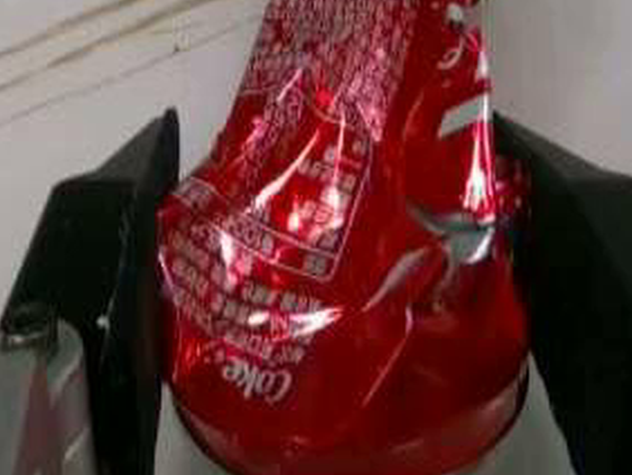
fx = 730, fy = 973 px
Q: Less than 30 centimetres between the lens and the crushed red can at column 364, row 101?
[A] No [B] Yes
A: [B] Yes
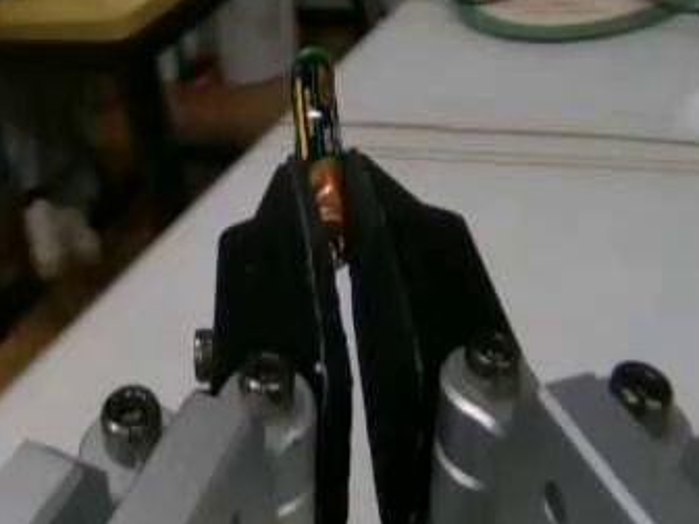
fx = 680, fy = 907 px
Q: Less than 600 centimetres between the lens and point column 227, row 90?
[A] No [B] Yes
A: [B] Yes
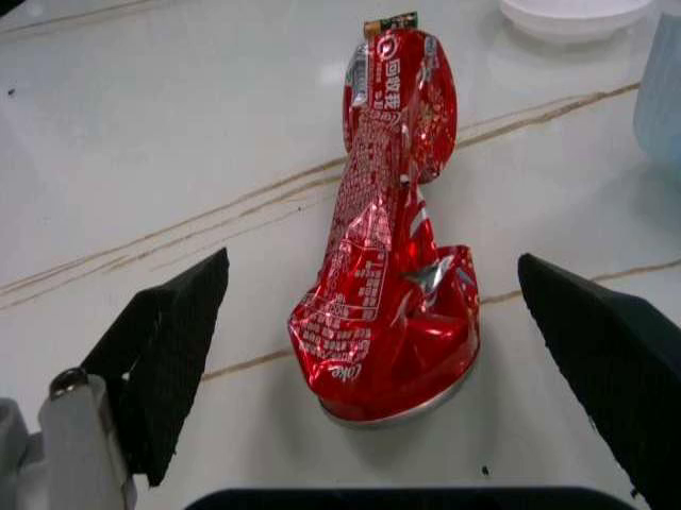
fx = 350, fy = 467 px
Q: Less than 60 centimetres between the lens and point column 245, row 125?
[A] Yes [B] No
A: [A] Yes
